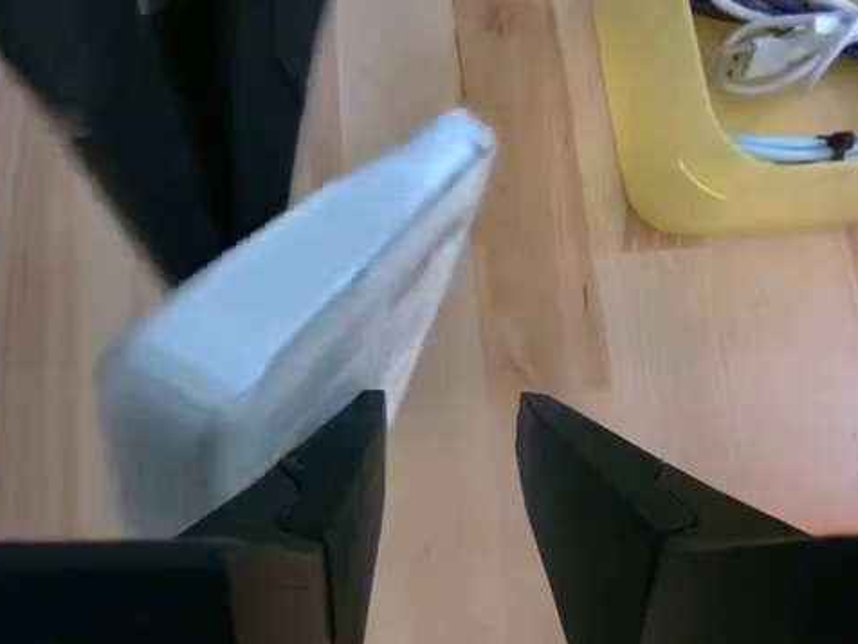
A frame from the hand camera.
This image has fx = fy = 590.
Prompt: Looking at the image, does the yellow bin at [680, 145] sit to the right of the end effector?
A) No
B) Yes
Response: B

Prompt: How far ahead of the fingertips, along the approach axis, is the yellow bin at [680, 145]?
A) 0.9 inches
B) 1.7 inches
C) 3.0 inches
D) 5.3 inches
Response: C

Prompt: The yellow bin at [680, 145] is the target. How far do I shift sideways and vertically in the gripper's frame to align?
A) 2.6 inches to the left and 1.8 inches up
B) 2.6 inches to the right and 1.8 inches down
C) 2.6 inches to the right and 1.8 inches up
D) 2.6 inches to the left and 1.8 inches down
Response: C

